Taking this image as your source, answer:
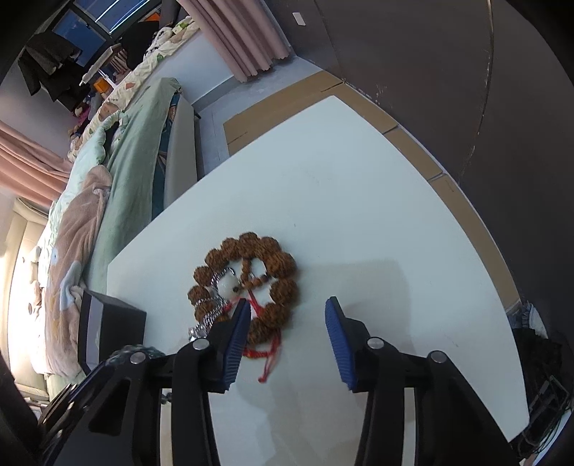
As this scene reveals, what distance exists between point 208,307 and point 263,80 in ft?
5.132

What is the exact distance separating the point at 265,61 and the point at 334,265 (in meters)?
1.568

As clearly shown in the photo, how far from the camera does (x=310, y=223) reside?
16.9 centimetres

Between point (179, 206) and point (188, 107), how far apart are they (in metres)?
1.354

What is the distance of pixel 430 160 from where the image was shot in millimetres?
582

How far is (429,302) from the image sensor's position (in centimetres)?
11.4

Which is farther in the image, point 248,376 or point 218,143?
point 218,143

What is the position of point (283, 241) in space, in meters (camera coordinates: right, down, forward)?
(-0.002, -0.004, 0.174)

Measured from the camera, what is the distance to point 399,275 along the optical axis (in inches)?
5.07

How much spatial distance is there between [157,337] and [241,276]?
0.450 feet

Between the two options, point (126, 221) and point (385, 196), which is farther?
point (126, 221)

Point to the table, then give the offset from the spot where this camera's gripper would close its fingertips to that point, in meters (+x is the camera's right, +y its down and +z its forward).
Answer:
(358, 200), offset (0.053, -0.070, 0.028)

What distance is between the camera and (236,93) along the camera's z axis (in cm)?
126.3

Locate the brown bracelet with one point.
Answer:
(248, 283)

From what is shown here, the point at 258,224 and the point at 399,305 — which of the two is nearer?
the point at 399,305

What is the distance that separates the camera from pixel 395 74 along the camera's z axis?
1.572ft

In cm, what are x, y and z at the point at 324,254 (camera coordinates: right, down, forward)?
(2.7, 0.6, 15.7)

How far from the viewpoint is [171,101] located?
36.19 inches

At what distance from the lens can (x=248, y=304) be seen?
11.8cm
